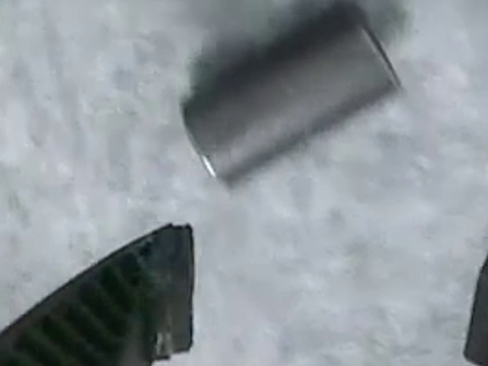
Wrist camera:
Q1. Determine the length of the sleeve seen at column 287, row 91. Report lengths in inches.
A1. It's about 1.4 inches long.

